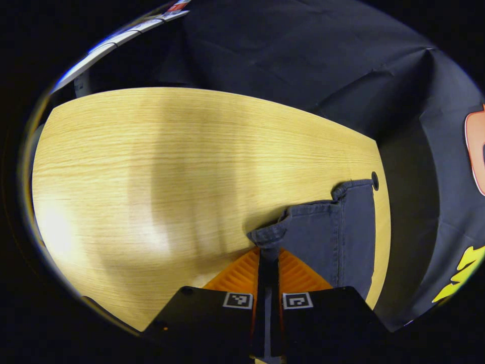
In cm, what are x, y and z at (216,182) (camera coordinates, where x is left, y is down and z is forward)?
(2.4, 0.0, 15.2)

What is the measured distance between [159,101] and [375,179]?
49.6 centimetres

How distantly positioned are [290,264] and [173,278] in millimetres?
105

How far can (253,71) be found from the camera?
0.53 metres

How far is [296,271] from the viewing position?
0.312 ft

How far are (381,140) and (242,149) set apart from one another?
1.818ft

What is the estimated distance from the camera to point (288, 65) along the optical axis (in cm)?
49.0

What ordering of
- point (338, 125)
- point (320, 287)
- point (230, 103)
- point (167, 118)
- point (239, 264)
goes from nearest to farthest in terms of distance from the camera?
point (320, 287) → point (239, 264) → point (167, 118) → point (230, 103) → point (338, 125)

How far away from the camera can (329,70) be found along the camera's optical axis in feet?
1.48

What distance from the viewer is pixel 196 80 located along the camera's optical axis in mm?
595

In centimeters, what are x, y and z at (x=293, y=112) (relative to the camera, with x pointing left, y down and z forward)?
(-7.4, -12.4, 22.2)

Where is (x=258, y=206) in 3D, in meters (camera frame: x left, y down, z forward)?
(-0.016, 0.029, 0.165)

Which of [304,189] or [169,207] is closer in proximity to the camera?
[169,207]

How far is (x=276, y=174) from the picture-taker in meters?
0.18

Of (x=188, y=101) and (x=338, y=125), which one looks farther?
(x=338, y=125)

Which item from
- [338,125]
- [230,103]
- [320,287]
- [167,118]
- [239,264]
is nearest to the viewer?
[320,287]

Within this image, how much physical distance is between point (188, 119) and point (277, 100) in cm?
57.5

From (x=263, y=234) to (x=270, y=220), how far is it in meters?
0.03

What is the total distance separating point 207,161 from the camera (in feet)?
0.50

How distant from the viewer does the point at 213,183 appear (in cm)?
15.0

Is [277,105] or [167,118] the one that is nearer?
[167,118]

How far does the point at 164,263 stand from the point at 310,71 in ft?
2.56

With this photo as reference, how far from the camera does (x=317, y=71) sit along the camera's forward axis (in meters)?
0.47
